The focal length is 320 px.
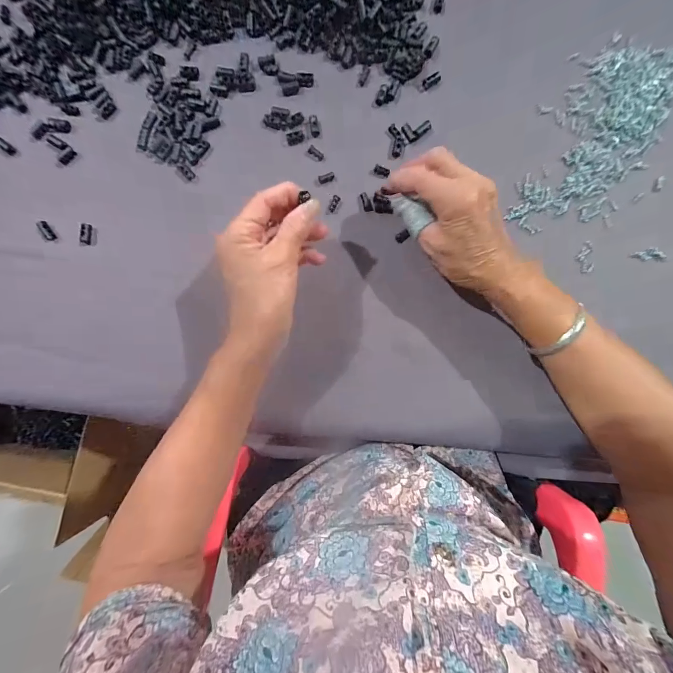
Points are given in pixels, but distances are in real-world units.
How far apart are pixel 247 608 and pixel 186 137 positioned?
0.41 metres

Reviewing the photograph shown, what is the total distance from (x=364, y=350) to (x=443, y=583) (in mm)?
187

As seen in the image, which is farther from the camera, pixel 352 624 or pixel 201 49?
pixel 201 49

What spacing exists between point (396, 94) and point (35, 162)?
0.38 m

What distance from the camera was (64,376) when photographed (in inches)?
14.41

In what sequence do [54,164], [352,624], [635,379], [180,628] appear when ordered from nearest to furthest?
1. [352,624]
2. [180,628]
3. [635,379]
4. [54,164]

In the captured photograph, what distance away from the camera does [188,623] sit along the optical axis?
0.697ft

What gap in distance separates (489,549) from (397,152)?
1.180ft

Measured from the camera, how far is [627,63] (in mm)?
344

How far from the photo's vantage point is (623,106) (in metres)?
0.34

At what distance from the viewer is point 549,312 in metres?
0.26

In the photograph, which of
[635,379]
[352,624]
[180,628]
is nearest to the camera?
[352,624]

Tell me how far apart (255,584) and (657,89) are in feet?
1.98

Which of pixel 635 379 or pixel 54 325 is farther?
pixel 54 325

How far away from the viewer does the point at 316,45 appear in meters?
0.34

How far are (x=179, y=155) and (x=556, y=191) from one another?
15.57 inches

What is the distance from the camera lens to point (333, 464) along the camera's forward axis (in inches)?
15.32

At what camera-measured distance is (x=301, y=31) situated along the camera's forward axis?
13.29 inches

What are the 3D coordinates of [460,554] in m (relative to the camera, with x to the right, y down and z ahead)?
(0.086, 0.152, 0.225)

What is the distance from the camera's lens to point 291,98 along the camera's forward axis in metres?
0.34

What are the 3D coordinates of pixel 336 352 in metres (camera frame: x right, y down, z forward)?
(0.000, 0.016, 0.314)

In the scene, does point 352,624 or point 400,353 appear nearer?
point 352,624

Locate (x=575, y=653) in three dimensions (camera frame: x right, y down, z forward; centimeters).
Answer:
(13.0, 17.2, 17.5)
